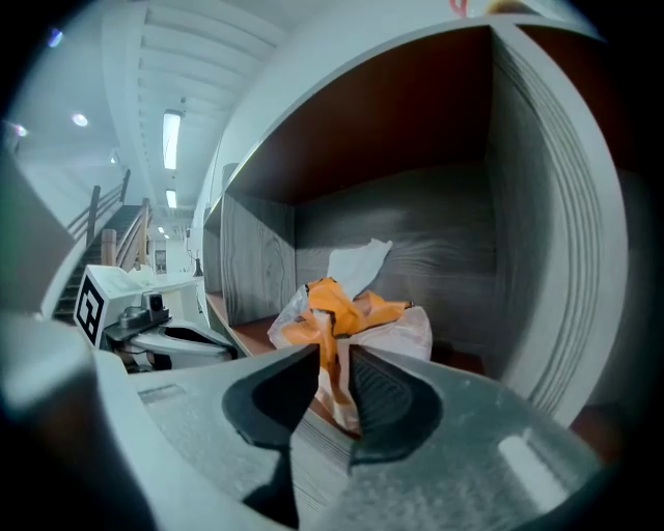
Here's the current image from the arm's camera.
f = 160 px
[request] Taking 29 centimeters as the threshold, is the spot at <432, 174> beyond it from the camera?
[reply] No.
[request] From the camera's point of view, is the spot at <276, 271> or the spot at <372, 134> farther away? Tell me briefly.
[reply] The spot at <276, 271> is further away.
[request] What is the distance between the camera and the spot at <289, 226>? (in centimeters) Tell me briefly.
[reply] 28.1 centimeters from the camera.
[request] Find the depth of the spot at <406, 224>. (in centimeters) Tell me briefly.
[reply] It's roughly 16.2 centimeters from the lens.
